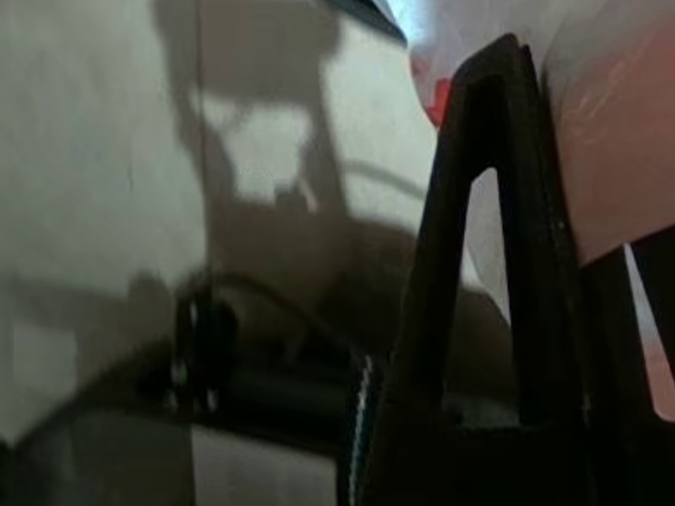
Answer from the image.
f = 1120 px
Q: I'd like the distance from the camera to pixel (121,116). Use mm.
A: 892 millimeters.
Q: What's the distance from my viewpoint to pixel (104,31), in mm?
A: 865 millimeters.
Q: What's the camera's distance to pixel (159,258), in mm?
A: 927 millimeters.
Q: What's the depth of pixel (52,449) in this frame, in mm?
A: 701 millimeters.
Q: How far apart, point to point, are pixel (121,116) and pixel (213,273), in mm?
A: 143 millimeters.
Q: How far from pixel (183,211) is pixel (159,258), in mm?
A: 49 millimeters.
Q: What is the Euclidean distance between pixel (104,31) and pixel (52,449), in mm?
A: 328 millimeters.
